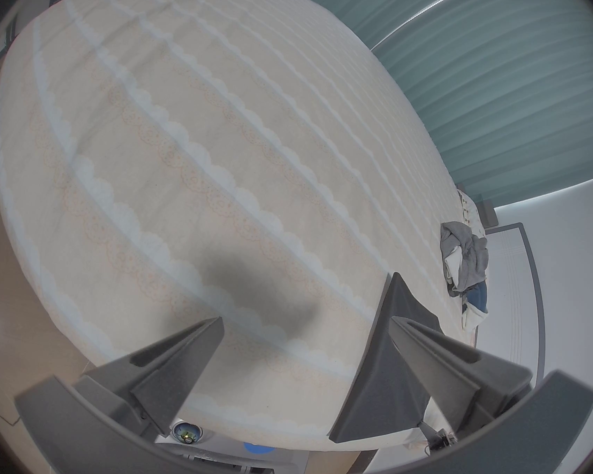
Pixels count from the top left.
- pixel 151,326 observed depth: 9.4 cm
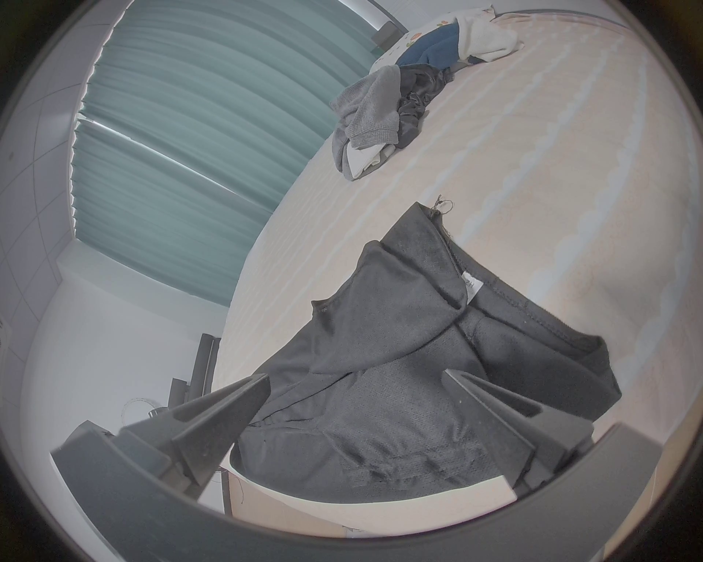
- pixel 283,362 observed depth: 27.1 cm
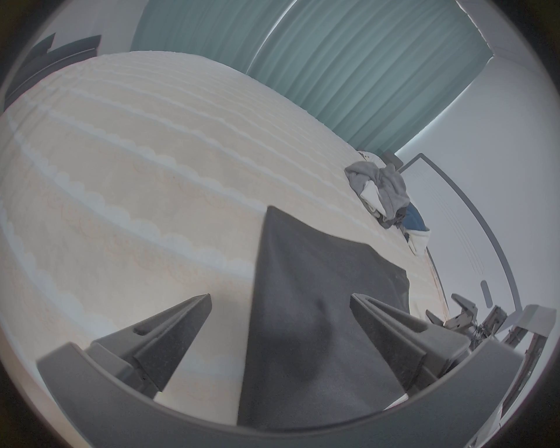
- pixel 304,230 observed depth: 18.2 cm
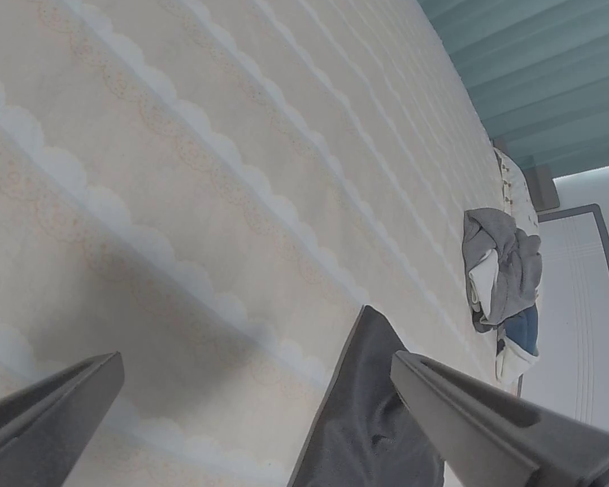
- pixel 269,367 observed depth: 18.0 cm
